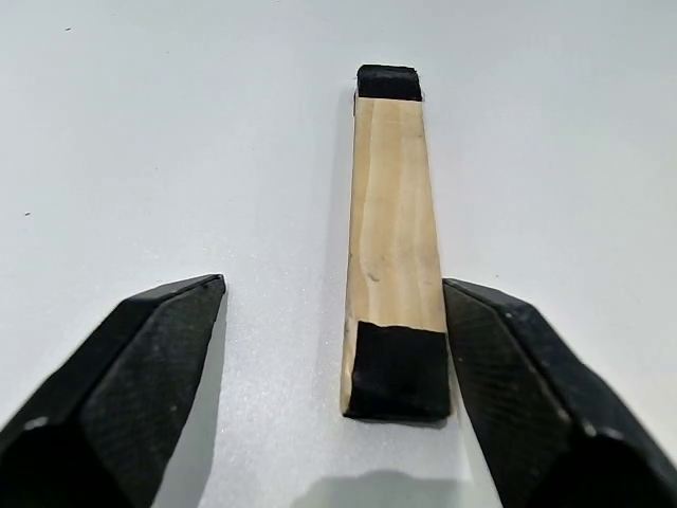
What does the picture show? It shows a black-tipped wooden bar on a white surface between the two black fingers of an open gripper.
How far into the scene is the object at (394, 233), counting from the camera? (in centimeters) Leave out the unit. 9.9
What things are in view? A wooden bar with black ends, two black gripper fingers, a white surface
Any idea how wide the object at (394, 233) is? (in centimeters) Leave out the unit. 2.7
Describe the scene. A light wooden bar with black ends lies on a plain white surface. Two black gripper fingers reach in from the lower left and lower right, with the right one up against the bar. There are a few tiny dark specks on the surface.
